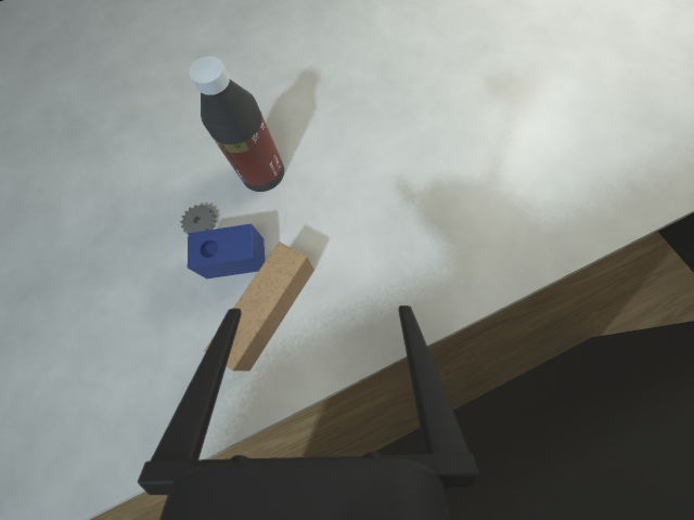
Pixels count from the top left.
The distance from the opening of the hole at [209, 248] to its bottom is 0.3 inches.
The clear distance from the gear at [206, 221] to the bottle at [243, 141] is 2.0 inches.
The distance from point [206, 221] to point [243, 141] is 4.8 inches.
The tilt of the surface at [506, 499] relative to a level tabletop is 90 deg.
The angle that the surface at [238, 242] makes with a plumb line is 90 deg.
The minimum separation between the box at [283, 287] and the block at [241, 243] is 0.6 inches.
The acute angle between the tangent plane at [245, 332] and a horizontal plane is 0 deg.
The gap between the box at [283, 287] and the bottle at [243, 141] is 3.7 inches.
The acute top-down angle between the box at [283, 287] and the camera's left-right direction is 59 deg.
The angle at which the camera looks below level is 71 deg.
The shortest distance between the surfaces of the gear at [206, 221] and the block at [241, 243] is 0.6 inches.
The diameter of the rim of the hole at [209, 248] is 0.8 inches.
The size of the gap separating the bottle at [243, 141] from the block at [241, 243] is 2.5 inches.
